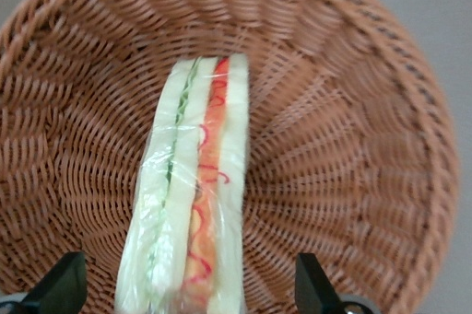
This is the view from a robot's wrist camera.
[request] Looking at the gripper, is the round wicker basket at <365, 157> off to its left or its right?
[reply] Right
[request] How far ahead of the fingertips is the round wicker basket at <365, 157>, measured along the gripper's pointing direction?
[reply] 7.9 centimeters
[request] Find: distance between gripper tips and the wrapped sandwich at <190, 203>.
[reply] 2.6 centimeters
